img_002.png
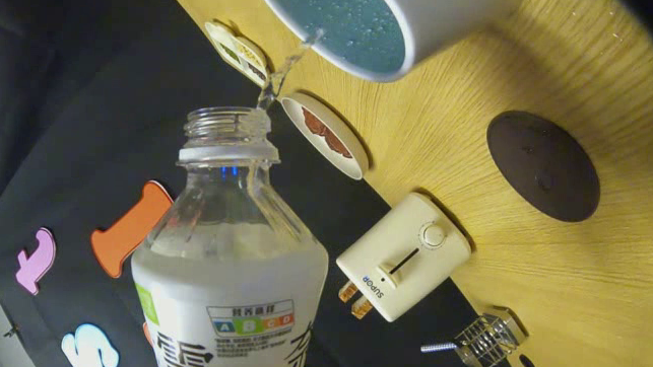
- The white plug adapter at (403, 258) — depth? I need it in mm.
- Roughly 418 millimeters from the viewpoint.
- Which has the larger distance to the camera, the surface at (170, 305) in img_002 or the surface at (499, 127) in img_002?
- I'd go with the surface at (499, 127) in img_002.
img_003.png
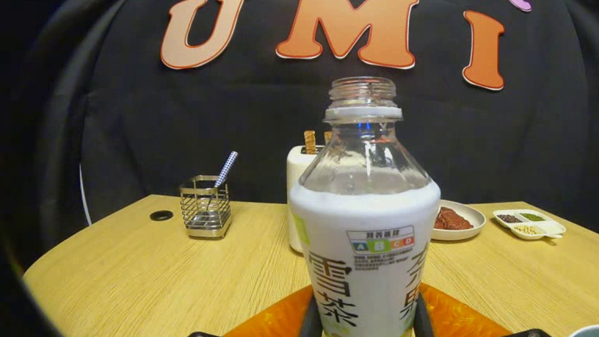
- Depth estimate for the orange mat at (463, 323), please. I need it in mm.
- The depth is 72 millimeters.
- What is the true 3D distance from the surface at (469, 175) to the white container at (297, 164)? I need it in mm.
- The distance is about 535 millimeters.
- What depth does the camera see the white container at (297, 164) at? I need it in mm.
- Around 332 millimeters.
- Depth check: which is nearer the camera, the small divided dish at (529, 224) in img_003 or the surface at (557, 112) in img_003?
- The closer one is the small divided dish at (529, 224) in img_003.
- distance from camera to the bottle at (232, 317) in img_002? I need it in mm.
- It's roughly 70 millimeters from the lens.
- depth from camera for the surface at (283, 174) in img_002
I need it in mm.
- Approximately 739 millimeters.
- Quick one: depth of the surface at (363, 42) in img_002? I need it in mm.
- Looks like 143 millimeters.
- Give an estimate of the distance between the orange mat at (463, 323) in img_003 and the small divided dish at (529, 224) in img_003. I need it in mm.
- Somewhere around 516 millimeters.
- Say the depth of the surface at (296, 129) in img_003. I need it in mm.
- 596 millimeters.
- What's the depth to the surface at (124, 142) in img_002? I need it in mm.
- The depth is 817 millimeters.
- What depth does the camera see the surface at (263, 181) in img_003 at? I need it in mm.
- Maybe 627 millimeters.
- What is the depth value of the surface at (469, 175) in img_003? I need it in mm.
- 596 millimeters from the camera.
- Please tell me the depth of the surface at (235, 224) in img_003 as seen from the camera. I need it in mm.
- Depth: 477 millimeters.
